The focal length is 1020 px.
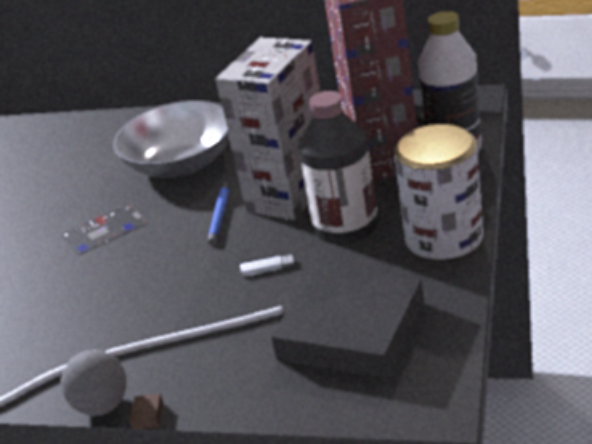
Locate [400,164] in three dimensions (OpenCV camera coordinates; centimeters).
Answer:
(9.5, -5.3, 94.2)

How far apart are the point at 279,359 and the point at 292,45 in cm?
33.7

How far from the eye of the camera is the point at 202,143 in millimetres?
1242

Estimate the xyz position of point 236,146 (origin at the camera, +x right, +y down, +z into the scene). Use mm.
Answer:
(-62, -78, 1058)

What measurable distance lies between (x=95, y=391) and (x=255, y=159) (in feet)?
1.054

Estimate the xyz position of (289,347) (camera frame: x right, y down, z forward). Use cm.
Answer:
(-0.6, 10.9, 88.5)

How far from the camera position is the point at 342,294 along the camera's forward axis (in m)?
0.920

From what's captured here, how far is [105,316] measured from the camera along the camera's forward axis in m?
0.996

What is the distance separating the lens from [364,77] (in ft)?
3.439

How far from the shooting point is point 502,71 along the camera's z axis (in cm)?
145.0

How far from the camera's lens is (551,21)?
7.231ft

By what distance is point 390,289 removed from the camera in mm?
915

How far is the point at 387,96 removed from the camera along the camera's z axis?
106.3 centimetres

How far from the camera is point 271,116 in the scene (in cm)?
101.1
